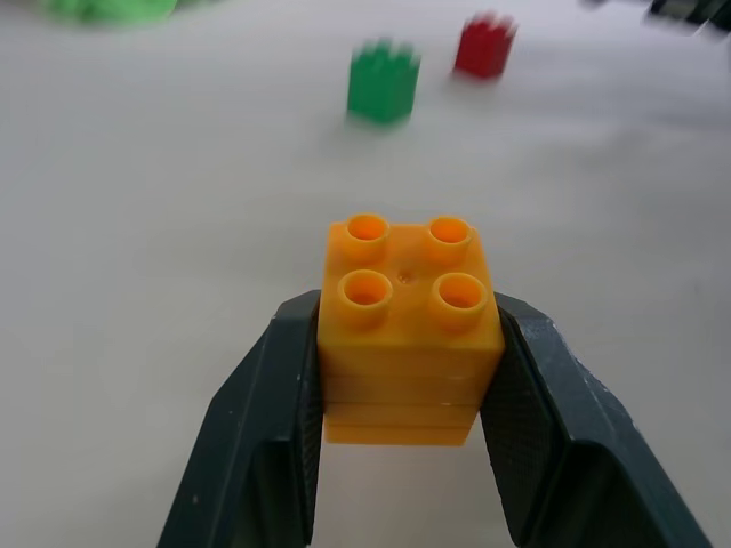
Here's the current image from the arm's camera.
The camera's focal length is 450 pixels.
1. How far do you reckon the orange-yellow brick at [407, 324] is from point [401, 430]? Answer null if you can't see it.
0.029 metres.
2. need distance point [279, 370] to point [367, 279]
0.022 metres.
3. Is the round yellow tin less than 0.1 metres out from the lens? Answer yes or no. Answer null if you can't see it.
null
